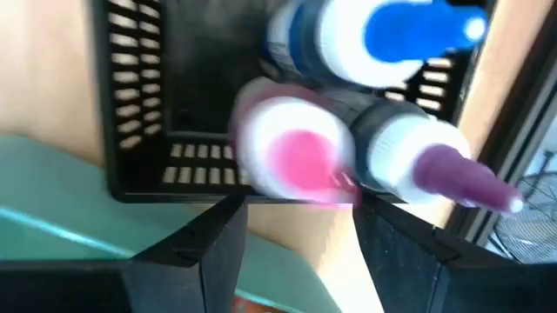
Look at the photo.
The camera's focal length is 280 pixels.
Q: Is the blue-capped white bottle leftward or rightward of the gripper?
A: right
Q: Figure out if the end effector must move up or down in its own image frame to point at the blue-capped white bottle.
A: up
